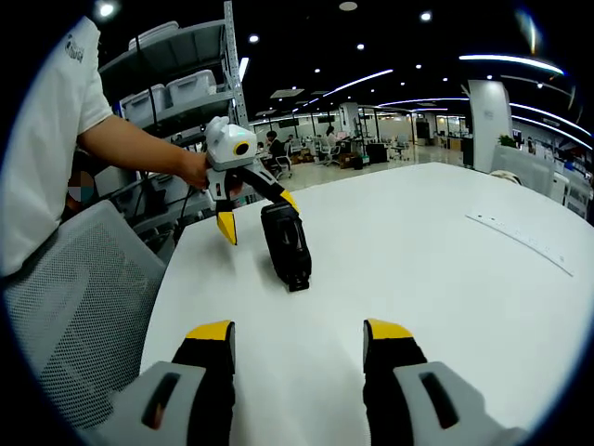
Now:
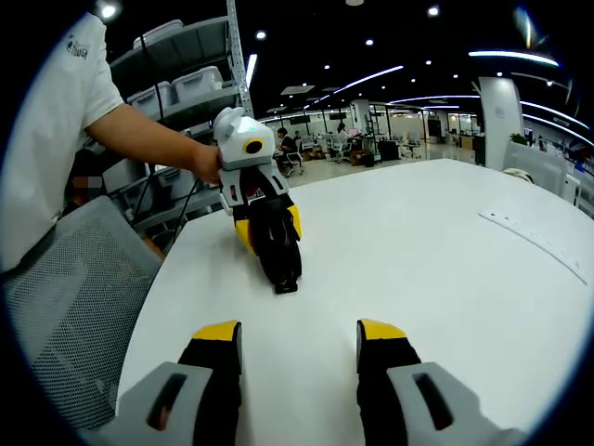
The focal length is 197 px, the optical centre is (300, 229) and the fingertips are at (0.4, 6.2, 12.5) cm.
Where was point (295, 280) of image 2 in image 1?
[306, 279]
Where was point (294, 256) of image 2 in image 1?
[305, 258]
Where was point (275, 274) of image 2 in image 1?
[287, 274]
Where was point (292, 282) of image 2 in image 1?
[304, 280]
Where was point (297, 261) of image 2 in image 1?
[307, 262]
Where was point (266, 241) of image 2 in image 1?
[280, 244]
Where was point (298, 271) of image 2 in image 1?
[308, 271]
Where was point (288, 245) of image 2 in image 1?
[300, 248]
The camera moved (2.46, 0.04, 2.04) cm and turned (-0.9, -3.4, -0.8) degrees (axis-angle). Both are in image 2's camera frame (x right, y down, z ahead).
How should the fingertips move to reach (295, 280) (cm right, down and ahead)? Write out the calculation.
Match in image 1: (306, 279)
Lens distortion: small
Corrected for the turn = (306, 279) rotated by (0.9, 3.4, 0.8) degrees = (317, 276)
Parallax in x = 317 - 295 = 22 px
Pixels from centre = 317 - 300 = 17 px
Depth = (focal length * move right - pixels from centre * move ahead) / parallax = (197 * 2.46 - 17 * 2.04) / 22 = (484.62 - 34.68) / 22 = 449.94 / 22 = 20.5 cm
Right of the camera: about -0.6 cm
Down from the camera: about 5.5 cm
Offset = (right, down, depth) - fingertips = (-0.6, 5.5, 20.5) - (0.4, 6.2, 12.5) = (-1.0, -0.7, 8.0) cm
Would closing now pinch that exact spot? no
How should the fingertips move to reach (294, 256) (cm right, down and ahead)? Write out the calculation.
Match in image 1: (305, 258)
Lens distortion: small
Corrected for the turn = (305, 258) rotated by (0.9, 3.4, 0.8) degrees = (316, 255)
Parallax in x = 316 - 294 = 22 px
Pixels from centre = 316 - 300 = 16 px
Depth = (focal length * move right - pixels from centre * move ahead) / parallax = (197 * 2.46 - 16 * 2.04) / 22 = (484.62 - 32.64) / 22 = 451.98 / 22 = 20.5 cm
Right of the camera = (x - centre x) * depth / focal length = (294 - 300) * 20.5 / 197 = -0.6 cm
Down from the camera = (y - centre y) * depth / focal length = (256 - 229) * 20.5 / 197 = 2.8 cm
Offset = (right, down, depth) - fingertips = (-0.6, 2.8, 20.5) - (0.4, 6.2, 12.5) = (-1.0, -3.4, 8.0) cm
Would closing now pinch that exact spot? no
